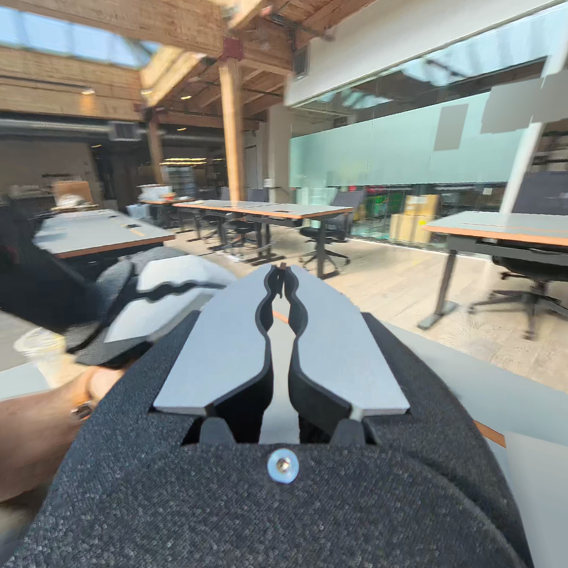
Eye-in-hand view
Tell me the distance from the viewpoint to the spot at (233, 281). Tell me briefly.
Answer:
0.5 ft or so.
what is the distance from camera to the spot at (424, 70) minus the distance to the spot at (318, 398)
Tell me briefly.
Answer:
Something like 10.6 ft.
Could you tell me how far apart the spot at (424, 70) and the spot at (355, 151) really are? Tell me briefly.
Answer:
Close to 4.2 ft.
What's the range from the camera to the spot at (355, 151)? Tell me briefly.
Answer:
About 14.1 ft from the camera.
